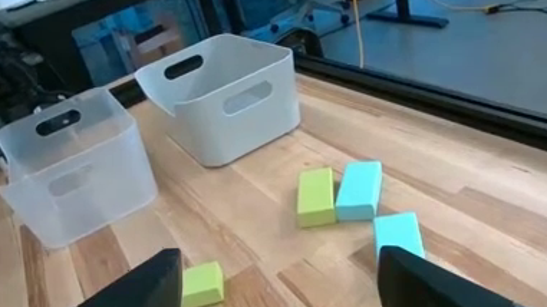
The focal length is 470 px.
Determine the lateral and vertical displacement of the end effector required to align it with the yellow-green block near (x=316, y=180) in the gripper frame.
right: 5.3 cm / down: 7.9 cm
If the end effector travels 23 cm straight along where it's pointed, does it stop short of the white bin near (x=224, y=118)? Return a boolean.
true
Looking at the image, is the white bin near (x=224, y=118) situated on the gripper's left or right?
left
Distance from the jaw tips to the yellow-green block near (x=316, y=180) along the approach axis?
28.0 cm
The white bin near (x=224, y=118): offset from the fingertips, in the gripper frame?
left: 2.9 cm / down: 4.5 cm / forward: 36.6 cm
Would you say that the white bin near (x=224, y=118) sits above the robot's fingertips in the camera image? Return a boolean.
true
